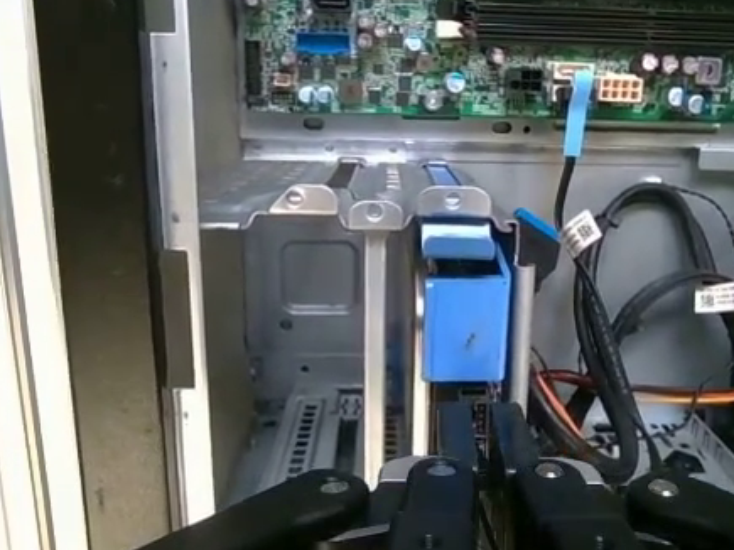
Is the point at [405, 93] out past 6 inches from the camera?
yes
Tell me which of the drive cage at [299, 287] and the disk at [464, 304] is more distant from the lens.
The drive cage lies farther out.
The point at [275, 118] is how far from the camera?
That's 11.8 inches.
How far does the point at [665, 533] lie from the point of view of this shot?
About 4.0 inches.
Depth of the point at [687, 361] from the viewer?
I'd say 13.0 inches.
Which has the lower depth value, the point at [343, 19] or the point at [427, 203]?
The nearer one is the point at [427, 203].
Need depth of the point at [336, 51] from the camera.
I'd say 10.9 inches.
